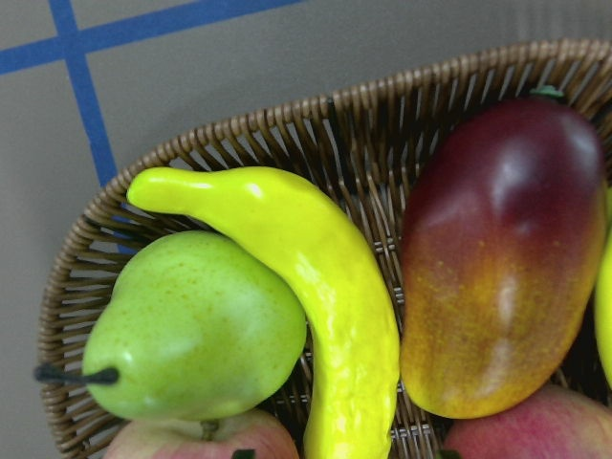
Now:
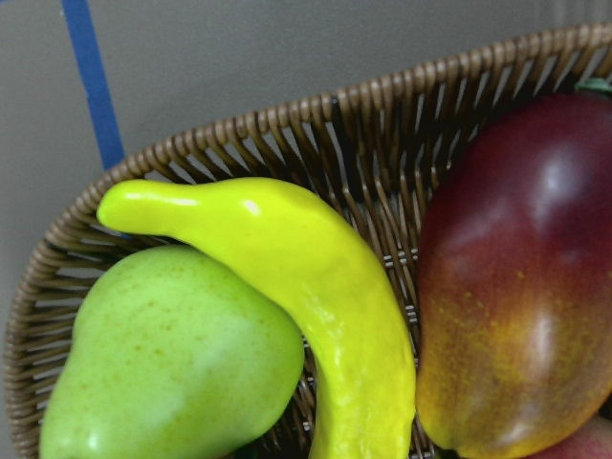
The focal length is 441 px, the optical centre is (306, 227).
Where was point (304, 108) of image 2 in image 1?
moved
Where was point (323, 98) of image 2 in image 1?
moved
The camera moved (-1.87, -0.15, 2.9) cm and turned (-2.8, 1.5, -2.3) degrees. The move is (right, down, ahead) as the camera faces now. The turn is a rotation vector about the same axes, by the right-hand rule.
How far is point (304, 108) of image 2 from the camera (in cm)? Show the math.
Match in image 1: it moved, so can't triangulate
Depth ≈ 12.2 cm
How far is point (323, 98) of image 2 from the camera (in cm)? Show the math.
Match in image 1: it moved, so can't triangulate
Depth ≈ 12.1 cm
